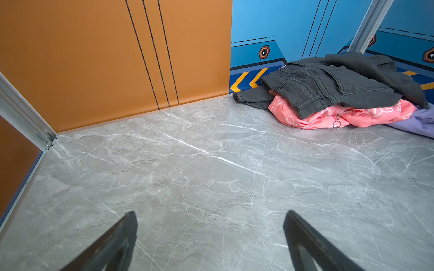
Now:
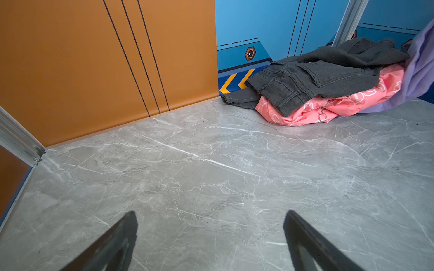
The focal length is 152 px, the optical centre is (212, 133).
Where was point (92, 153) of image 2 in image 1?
[102, 142]
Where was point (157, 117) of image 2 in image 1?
[167, 111]
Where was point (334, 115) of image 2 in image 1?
[348, 123]
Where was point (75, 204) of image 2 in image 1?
[85, 190]
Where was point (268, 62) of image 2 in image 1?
[282, 62]
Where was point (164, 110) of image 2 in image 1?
[174, 104]
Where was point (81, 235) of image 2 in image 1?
[90, 222]
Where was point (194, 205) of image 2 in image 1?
[202, 201]
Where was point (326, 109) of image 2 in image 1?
[341, 117]
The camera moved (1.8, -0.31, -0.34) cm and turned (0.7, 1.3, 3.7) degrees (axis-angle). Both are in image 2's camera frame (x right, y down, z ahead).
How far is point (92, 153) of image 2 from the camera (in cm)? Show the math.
Same point in image 1: (102, 142)
Lens distortion: small
Without the rotation = (102, 142) rotated by (-0.7, -1.3, -3.7) degrees = (97, 151)
Shift in x = 97 − 92 = 5 px, too small to triangulate
Depth ≈ 41.3 cm
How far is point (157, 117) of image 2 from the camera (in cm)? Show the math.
Same point in image 1: (167, 111)
Lens distortion: small
Without the rotation = (167, 111) rotated by (-0.7, -1.3, -3.7) degrees = (162, 116)
Shift in x = 162 − 157 = 5 px, too small to triangulate
Depth ≈ 50.6 cm
